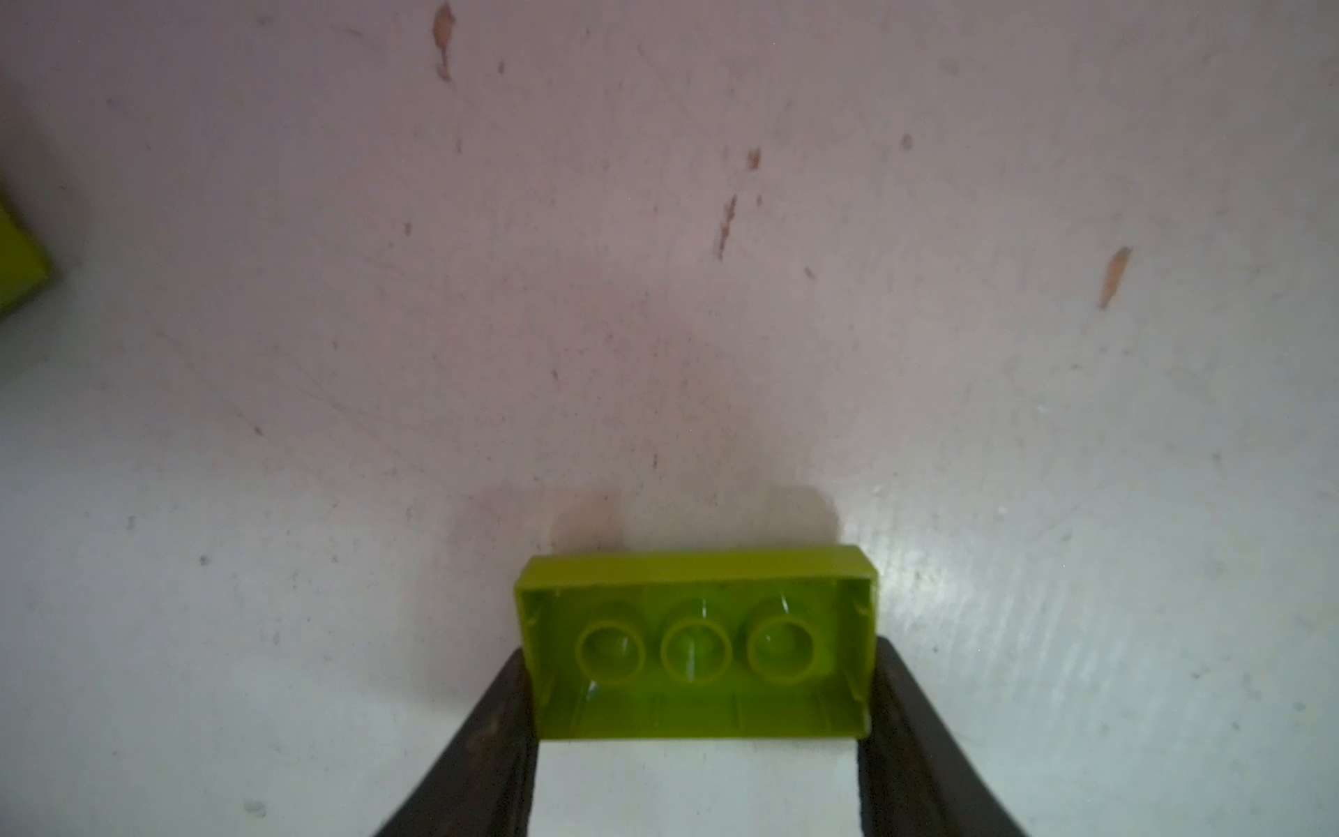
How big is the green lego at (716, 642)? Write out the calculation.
Actual size ~ 6.2 cm
Endpoints: (523, 644), (875, 641)
Size in the image = sqrt((875 - 523)**2 + (644 - 641)**2) = 352 px
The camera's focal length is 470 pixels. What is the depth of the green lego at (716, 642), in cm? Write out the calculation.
Distance from the camera = focal length * actual size / size in the image = 470 * 6.2 / 352 = 8.3 cm
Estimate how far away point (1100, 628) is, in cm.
9.4
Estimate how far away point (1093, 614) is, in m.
0.094
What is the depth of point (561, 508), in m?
0.095
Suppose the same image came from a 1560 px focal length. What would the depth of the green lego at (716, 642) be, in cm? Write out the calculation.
Distance from the camera = focal length * actual size / size in the image = 1560 * 6.2 / 352 = 27.5 cm
